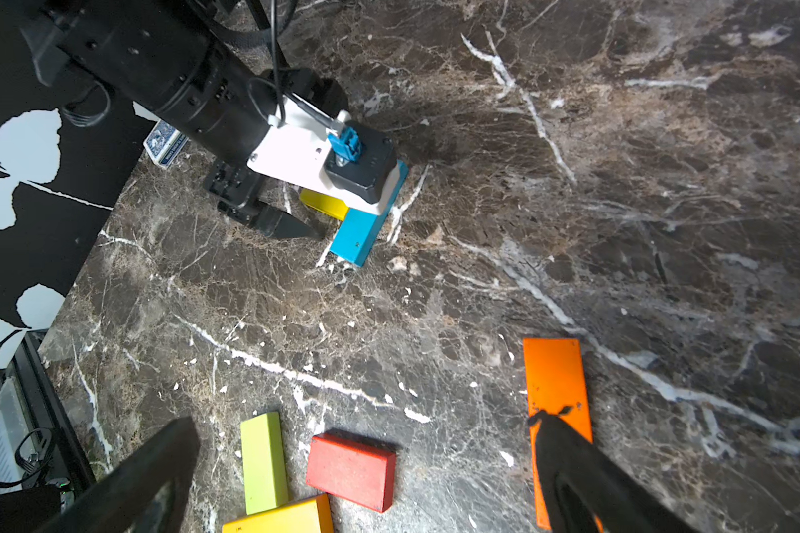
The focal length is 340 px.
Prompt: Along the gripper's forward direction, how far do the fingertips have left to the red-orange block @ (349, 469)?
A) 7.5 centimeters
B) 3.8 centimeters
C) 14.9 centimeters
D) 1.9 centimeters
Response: A) 7.5 centimeters

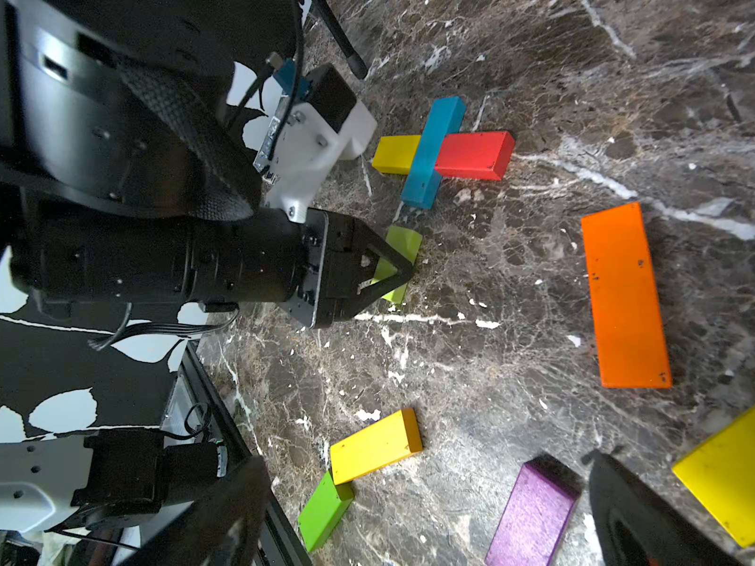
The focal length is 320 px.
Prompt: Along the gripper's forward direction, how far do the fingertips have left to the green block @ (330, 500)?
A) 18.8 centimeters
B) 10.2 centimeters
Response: B) 10.2 centimeters

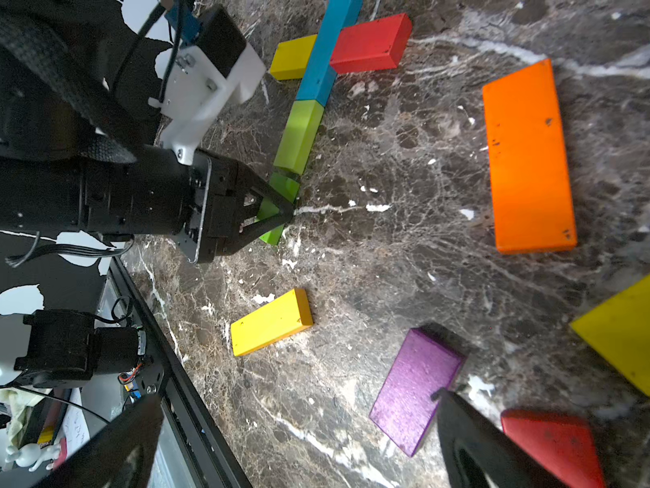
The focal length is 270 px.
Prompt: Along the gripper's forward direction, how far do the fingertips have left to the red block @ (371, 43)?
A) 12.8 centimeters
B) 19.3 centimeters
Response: B) 19.3 centimeters

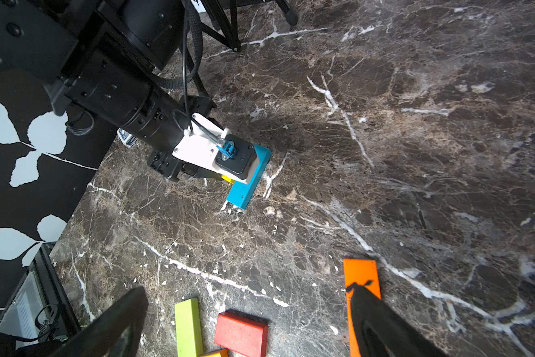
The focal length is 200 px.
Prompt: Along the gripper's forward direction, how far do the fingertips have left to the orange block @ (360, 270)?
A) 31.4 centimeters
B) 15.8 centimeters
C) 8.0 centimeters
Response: C) 8.0 centimeters

